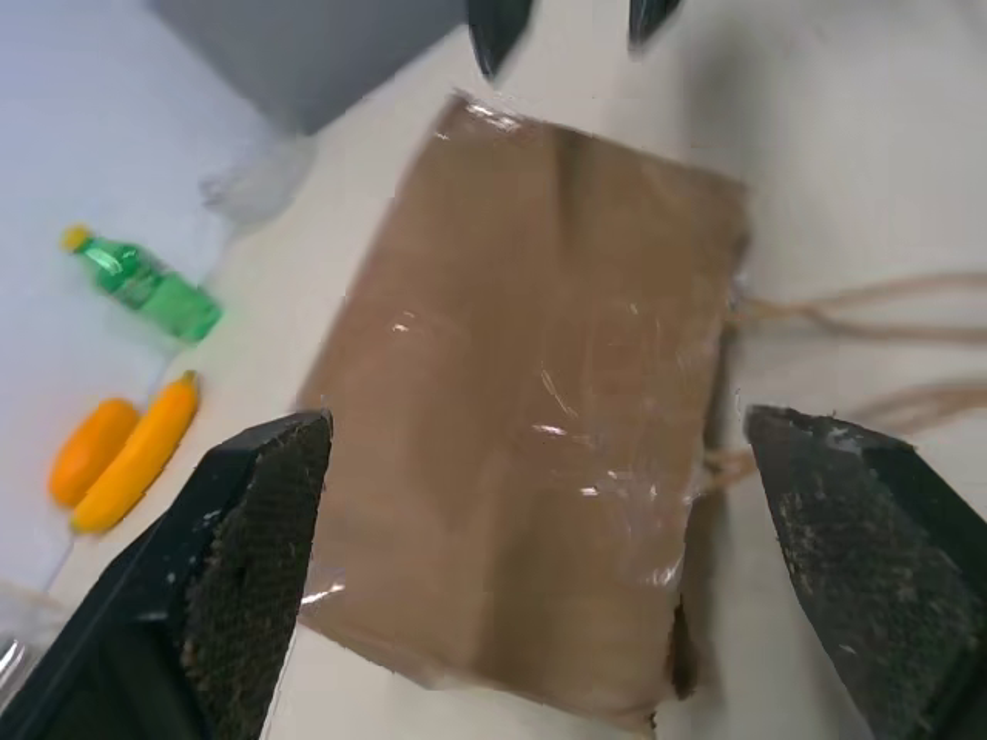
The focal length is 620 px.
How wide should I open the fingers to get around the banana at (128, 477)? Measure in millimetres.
Probably around 38 mm.
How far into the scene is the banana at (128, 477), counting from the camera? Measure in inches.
Looks like 20.6 in.
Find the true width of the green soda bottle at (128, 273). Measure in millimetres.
Best guess: 57 mm.
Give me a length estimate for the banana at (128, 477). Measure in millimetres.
157 mm, roughly.
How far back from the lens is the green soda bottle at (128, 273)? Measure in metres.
0.606 m or so.
